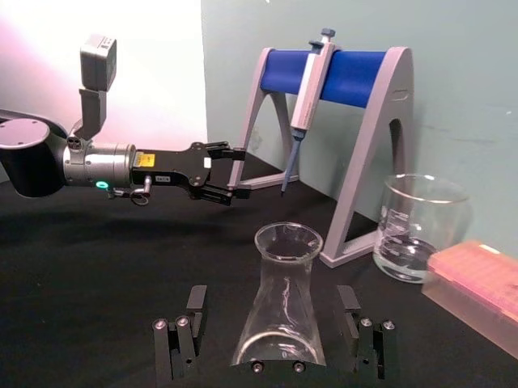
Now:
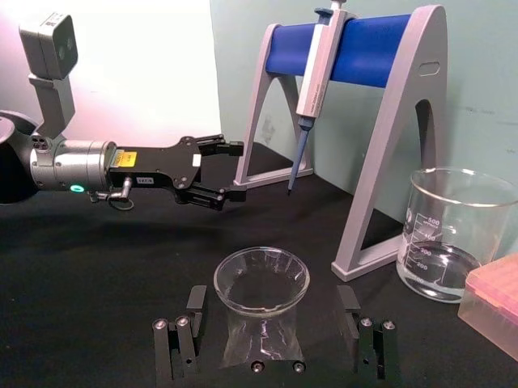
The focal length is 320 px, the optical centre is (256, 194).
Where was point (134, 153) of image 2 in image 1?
[153, 155]
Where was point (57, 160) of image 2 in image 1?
[87, 159]
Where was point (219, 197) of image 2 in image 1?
[229, 194]
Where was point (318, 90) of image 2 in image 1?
[310, 107]
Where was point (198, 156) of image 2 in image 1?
[208, 159]
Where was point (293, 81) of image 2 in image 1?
[283, 98]
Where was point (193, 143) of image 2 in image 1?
[203, 148]
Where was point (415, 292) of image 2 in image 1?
[389, 275]
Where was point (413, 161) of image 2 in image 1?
[386, 169]
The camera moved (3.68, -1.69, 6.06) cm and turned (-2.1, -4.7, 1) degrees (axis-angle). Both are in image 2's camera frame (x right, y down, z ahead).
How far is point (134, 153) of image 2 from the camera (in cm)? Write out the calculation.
Match in image 1: (153, 155)
Lens distortion: small
Corrected for the turn = (153, 155) rotated by (2.1, 4.7, -1) degrees = (180, 146)
Parallax in x = 180 - 134 = 46 px
Pixels from centre = 180 - 256 = -76 px
Depth = (focal length * move right - pixels from centre * move ahead) / parallax = (320 * 3.68 - (-76) * 6.06) / 46 = (1177.6 - (-460.56)) / 46 = 1638.16 / 46 = 35.6 cm
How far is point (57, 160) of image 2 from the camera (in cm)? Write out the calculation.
Match in image 1: (87, 159)
Lens distortion: small
Corrected for the turn = (87, 159) rotated by (2.1, 4.7, -1) degrees = (118, 151)
Parallax in x = 118 - 57 = 61 px
Pixels from centre = 118 - 256 = -138 px
Depth = (focal length * move right - pixels from centre * move ahead) / parallax = (320 * 3.68 - (-138) * 6.06) / 61 = (1177.6 - (-836.28)) / 61 = 2013.88 / 61 = 33.0 cm
